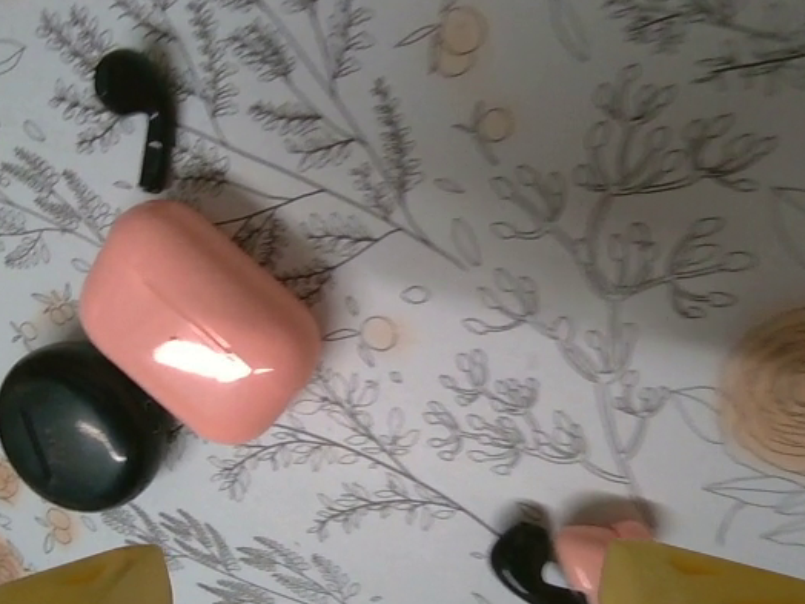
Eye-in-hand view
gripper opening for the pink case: 2.2 inches
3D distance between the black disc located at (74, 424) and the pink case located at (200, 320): 2.0 inches
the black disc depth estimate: 6.2 inches
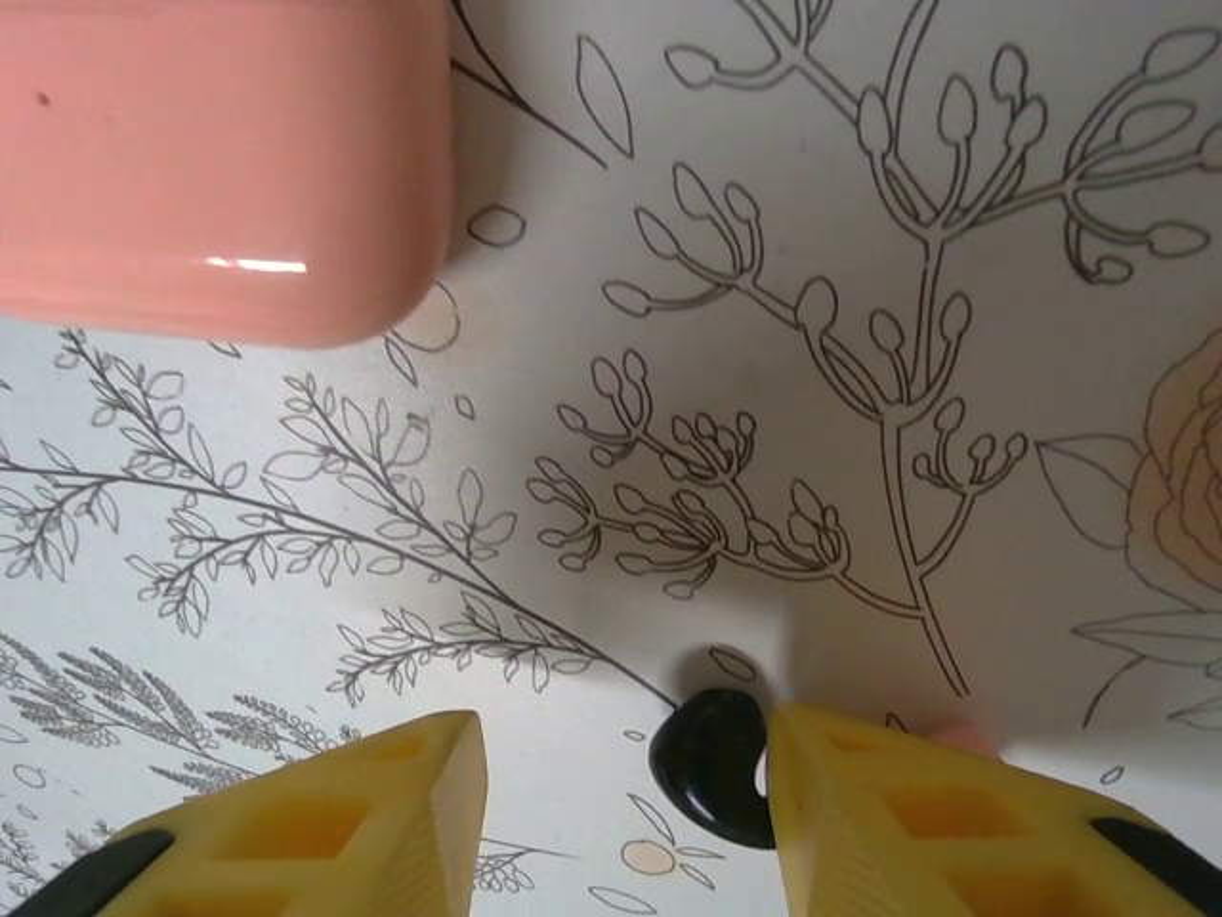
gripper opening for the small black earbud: 0.5 inches
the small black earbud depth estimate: 3.8 inches
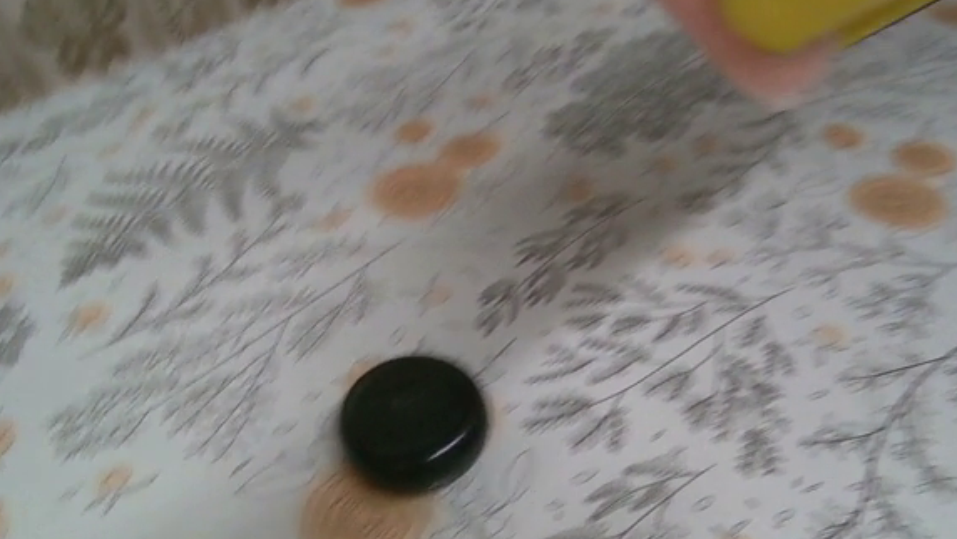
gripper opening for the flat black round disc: 1.8 inches
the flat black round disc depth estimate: 7.9 inches
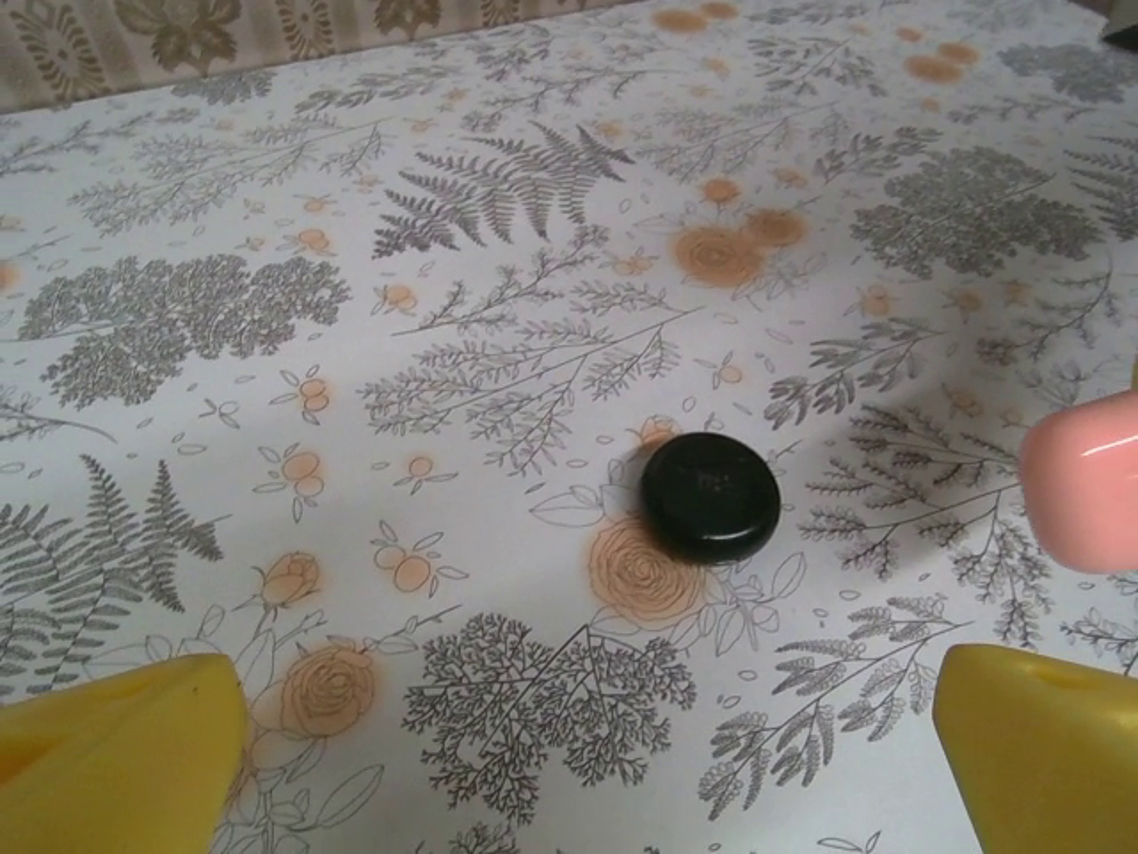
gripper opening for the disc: 1.9 inches
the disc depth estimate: 9.1 inches
